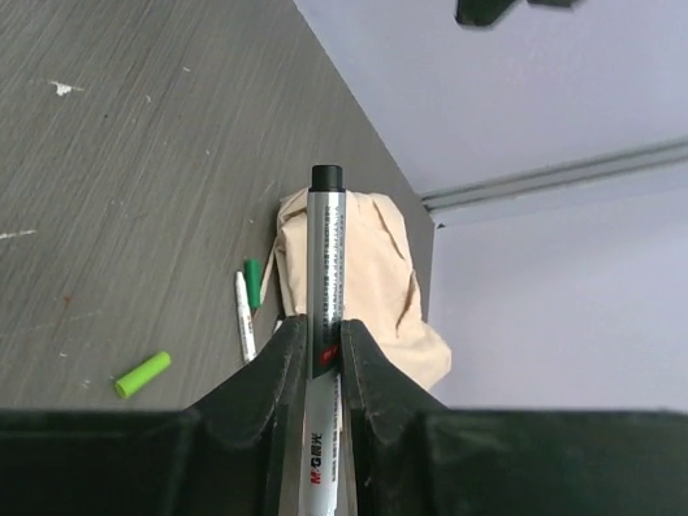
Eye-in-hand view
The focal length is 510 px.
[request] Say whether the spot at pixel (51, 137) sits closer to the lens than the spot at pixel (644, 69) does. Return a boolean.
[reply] true
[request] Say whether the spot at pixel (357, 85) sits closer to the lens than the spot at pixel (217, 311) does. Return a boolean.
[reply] false
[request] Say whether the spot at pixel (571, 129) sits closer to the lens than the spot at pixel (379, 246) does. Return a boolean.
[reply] false
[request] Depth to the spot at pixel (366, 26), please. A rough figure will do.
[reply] 27 in
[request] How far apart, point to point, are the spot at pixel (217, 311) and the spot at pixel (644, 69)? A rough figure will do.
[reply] 25 in
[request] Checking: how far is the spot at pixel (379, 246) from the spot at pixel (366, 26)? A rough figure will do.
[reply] 12 in
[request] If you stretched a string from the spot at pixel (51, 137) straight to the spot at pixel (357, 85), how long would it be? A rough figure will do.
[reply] 21 in
